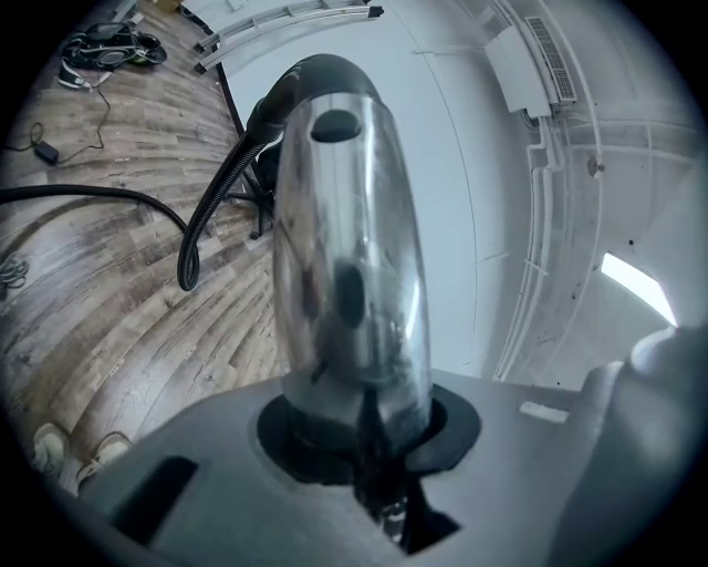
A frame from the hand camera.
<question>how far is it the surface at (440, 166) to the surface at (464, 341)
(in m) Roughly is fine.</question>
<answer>2.8 m</answer>
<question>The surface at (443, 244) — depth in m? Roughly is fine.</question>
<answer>1.8 m</answer>
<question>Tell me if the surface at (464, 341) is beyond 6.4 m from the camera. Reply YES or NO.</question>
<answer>NO</answer>
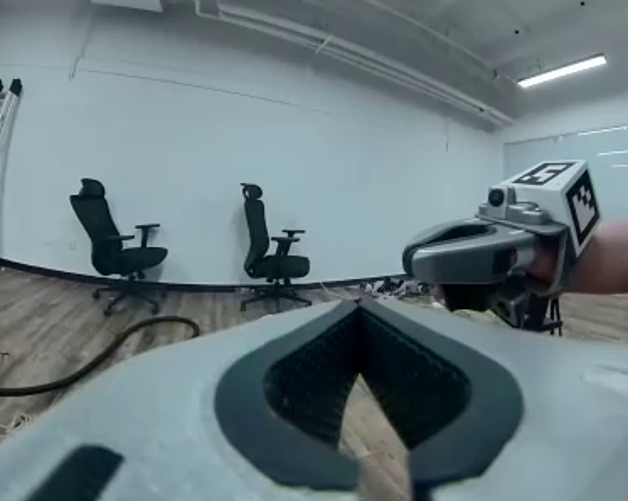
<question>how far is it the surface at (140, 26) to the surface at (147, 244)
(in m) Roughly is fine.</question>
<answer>2.3 m</answer>
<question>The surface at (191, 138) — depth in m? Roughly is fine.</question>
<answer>2.3 m</answer>
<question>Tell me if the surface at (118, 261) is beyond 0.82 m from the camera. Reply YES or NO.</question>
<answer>YES</answer>
